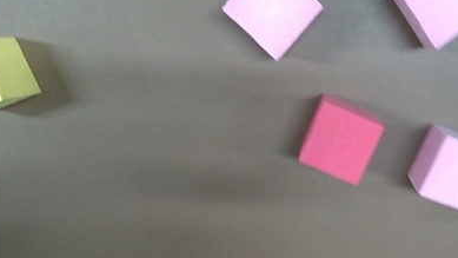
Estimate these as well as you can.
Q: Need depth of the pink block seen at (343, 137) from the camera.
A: About 414 mm
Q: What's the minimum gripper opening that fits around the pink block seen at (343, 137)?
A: About 62 mm
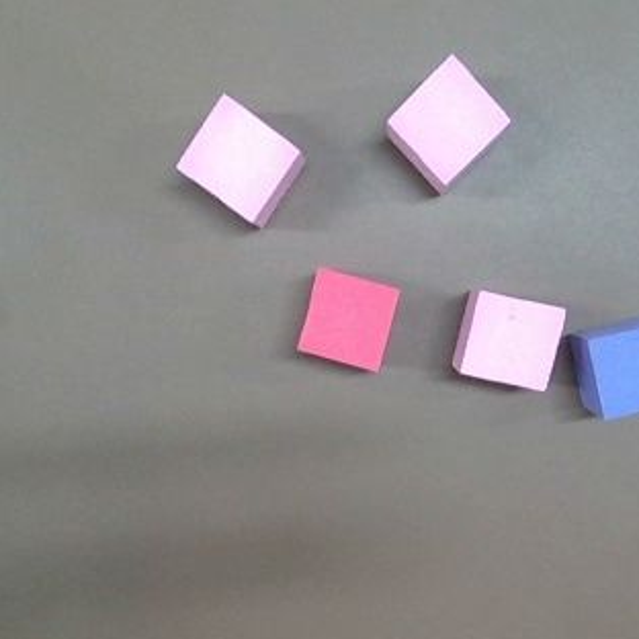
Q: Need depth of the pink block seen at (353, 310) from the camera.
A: About 555 mm
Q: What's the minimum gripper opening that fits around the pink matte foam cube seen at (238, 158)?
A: About 69 mm
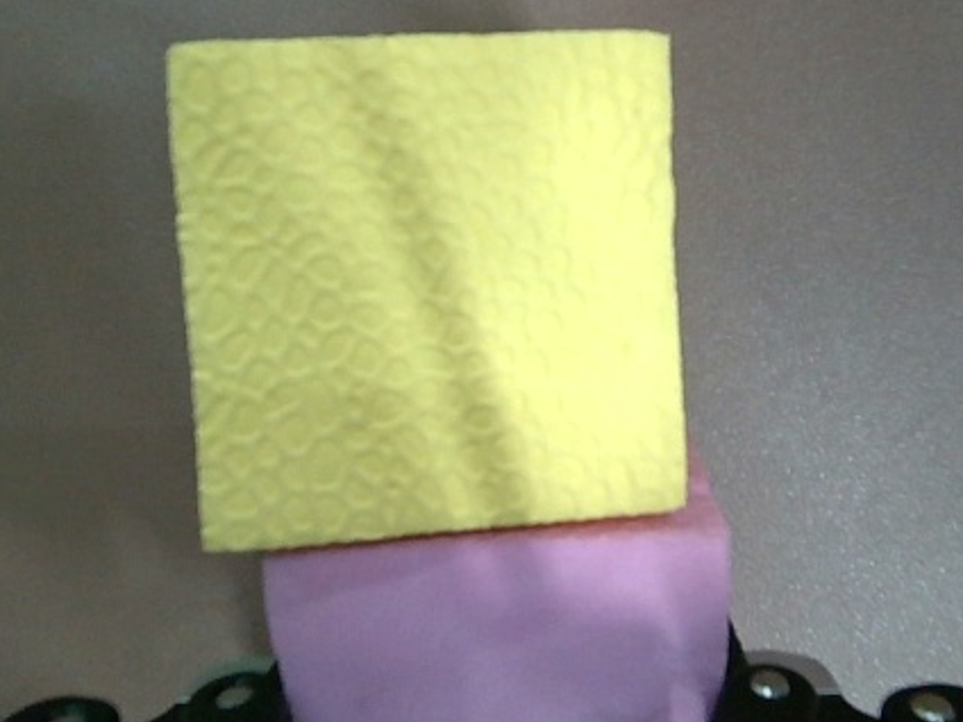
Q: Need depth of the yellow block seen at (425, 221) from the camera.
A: About 103 mm
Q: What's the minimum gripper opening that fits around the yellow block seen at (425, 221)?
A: About 57 mm
